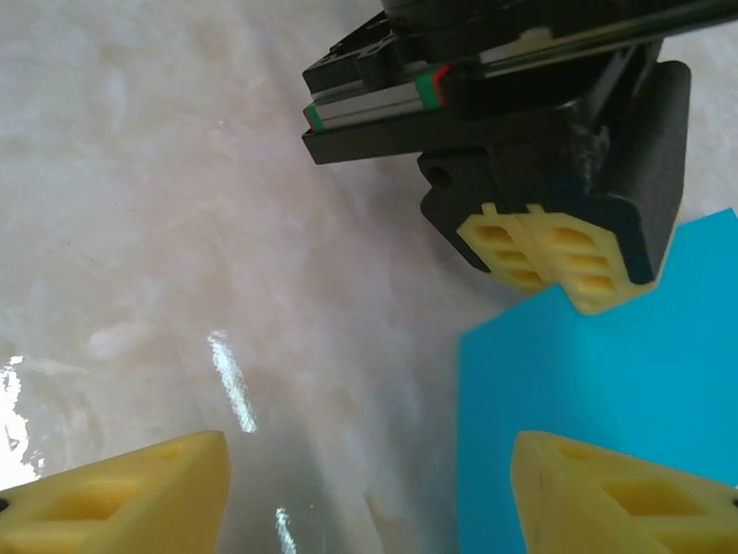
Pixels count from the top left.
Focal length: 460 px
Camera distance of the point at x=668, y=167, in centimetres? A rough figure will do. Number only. 10
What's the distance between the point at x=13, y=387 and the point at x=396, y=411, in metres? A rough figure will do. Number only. 0.11
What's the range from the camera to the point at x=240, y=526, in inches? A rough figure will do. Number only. 5
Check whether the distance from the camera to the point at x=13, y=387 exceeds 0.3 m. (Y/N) N.
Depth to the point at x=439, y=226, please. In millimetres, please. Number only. 121
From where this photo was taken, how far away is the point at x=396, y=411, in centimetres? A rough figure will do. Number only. 15
